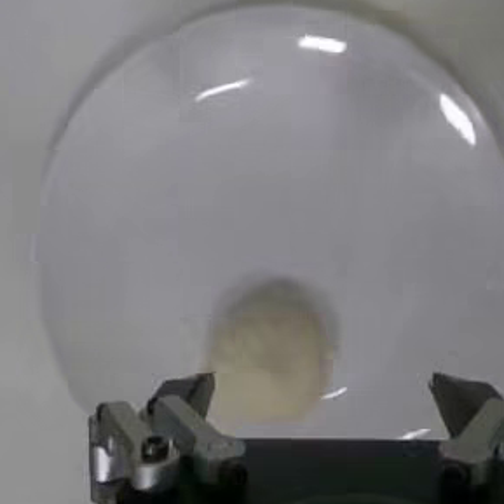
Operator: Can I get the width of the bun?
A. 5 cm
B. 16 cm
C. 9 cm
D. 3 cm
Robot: C. 9 cm
